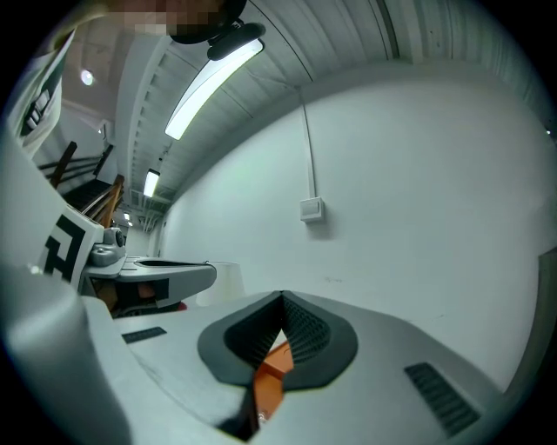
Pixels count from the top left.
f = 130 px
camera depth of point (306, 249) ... 52.2 cm.
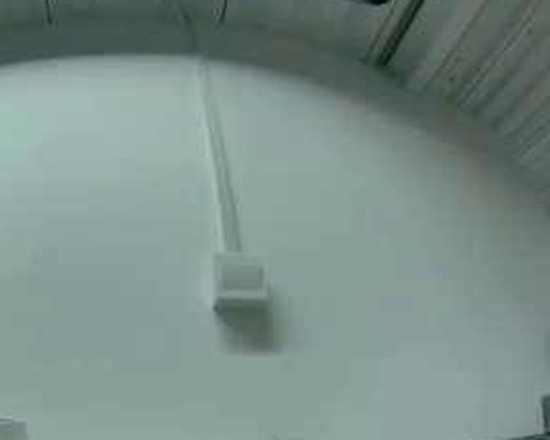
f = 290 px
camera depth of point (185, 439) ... 32.2 cm.
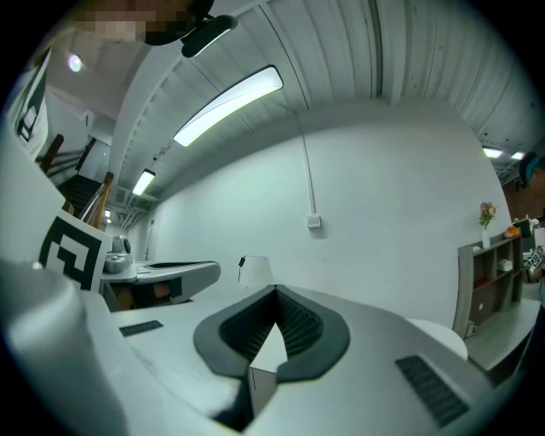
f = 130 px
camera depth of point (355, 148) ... 85.9 cm.
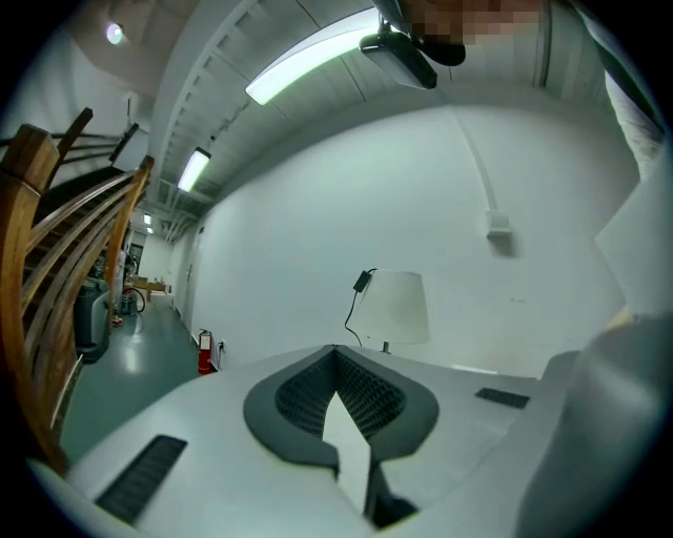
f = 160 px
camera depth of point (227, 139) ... 145.0 cm.
